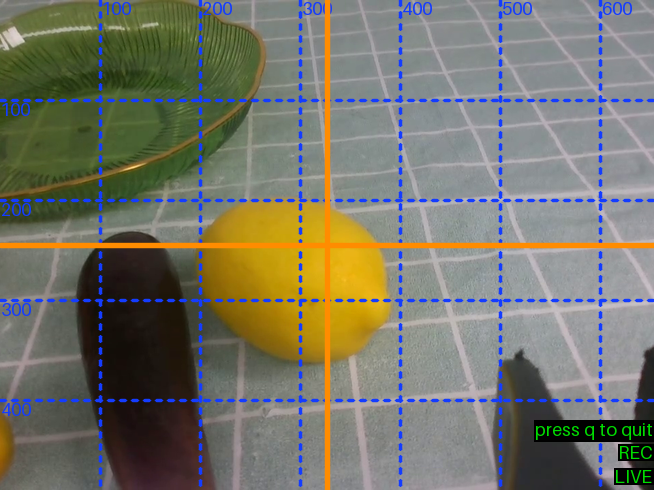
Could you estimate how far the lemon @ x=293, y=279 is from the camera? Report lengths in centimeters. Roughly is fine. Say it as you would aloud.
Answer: twenty-three centimetres
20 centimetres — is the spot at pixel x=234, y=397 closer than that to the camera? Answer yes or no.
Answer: no
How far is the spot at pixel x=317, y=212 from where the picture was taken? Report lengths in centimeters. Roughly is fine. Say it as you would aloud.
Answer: twenty-six centimetres
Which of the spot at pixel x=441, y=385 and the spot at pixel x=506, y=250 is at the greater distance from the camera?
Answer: the spot at pixel x=506, y=250
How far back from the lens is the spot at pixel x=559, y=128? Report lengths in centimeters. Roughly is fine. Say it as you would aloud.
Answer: thirty-nine centimetres
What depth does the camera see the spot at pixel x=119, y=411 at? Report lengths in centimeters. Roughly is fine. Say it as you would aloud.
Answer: twenty-one centimetres
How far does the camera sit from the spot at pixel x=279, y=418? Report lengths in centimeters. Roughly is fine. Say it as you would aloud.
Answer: twenty-five centimetres
